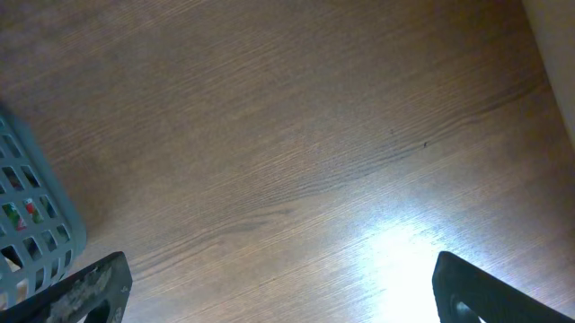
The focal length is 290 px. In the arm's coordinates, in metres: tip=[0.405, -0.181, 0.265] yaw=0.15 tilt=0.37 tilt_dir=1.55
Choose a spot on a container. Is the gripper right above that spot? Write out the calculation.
Container: at (27, 211)
Where the gripper would land: (271, 174)
Gap right in the picture ≈ -0.236 m
Gap up in the picture ≈ -0.027 m
Picture right, in the arm's axes = (cos(yaw), sin(yaw)) = (cos(0.15), sin(0.15)) = (0.989, 0.149)
Picture up, in the arm's axes = (-sin(yaw), cos(yaw)) = (-0.149, 0.989)
Move = gap right * picture right + gap up * picture up = -0.236 * (0.989, 0.149) + (-0.027) * (-0.149, 0.989) = (-0.229, -0.062) m
New position = tip + move = (0.405, -0.181) + (-0.229, -0.062) = (0.176, -0.243) m
Length of the move = sqrt((-0.229)^2 + (-0.062)^2) = 0.237 m
Lined up (within 0.02 m)? 0.237 >= 0.02, so no
